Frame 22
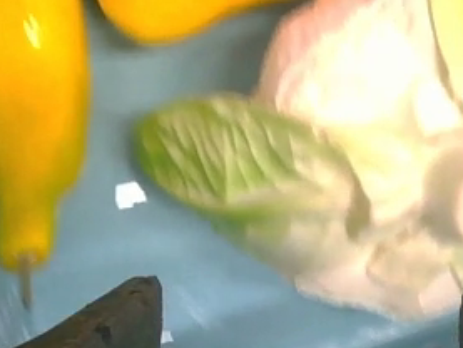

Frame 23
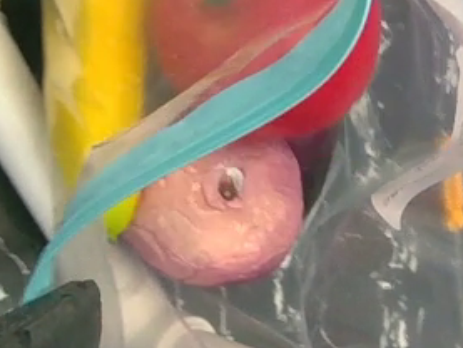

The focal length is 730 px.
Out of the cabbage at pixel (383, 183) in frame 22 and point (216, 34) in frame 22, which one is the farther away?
Point (216, 34) in frame 22.
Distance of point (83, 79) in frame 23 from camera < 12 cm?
Nope.
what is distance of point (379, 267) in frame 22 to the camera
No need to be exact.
22 cm.
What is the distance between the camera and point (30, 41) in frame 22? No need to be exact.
21 cm.
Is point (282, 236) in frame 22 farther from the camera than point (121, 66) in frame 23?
Nope.
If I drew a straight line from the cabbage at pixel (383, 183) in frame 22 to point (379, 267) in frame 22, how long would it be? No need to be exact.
3 cm.
